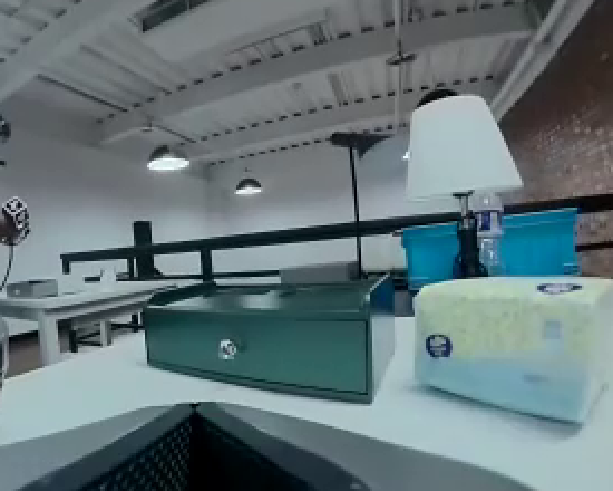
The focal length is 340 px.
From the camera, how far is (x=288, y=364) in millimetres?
292

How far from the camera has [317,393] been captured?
0.286m

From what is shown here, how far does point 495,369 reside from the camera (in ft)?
0.822

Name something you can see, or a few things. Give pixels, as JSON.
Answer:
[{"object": "box", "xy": [281, 338]}]

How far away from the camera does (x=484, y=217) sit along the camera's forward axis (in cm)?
71.6

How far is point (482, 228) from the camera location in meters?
0.714

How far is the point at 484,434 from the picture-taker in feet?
0.703

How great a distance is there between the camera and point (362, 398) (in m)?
0.276
